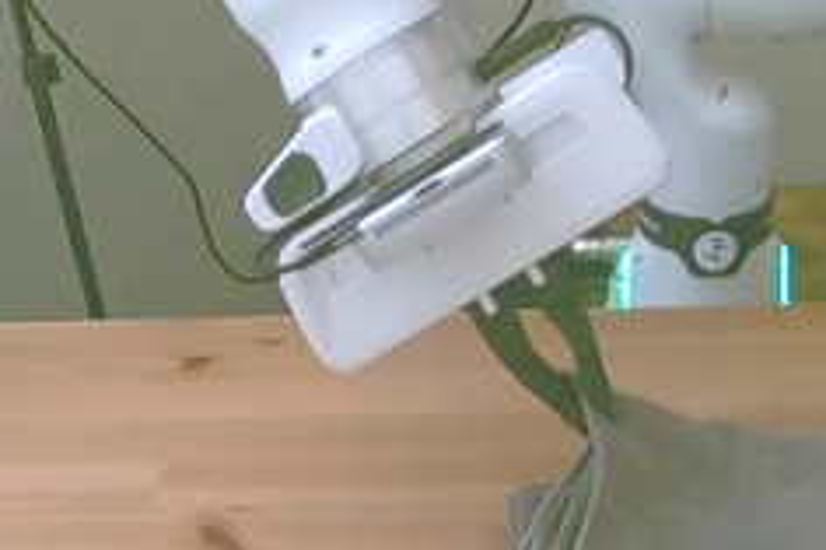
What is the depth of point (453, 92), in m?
0.641
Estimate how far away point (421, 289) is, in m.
0.684
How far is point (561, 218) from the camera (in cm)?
67.2
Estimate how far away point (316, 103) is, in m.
0.638
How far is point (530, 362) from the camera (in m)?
0.703
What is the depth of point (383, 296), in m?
0.685
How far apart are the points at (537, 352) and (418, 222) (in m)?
0.089
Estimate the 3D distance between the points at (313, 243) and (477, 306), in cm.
8.7
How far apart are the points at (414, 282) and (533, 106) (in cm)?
10.3
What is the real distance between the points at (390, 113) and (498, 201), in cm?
7.1
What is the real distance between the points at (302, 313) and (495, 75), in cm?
15.0
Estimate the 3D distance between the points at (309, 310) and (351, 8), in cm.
14.8
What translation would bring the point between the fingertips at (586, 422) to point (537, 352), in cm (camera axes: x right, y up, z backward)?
-2.6, 3.6, 2.3
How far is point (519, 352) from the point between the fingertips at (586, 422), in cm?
5.5
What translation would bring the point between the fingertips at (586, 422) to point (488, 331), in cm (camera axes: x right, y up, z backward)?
-5.1, 4.6, 2.7
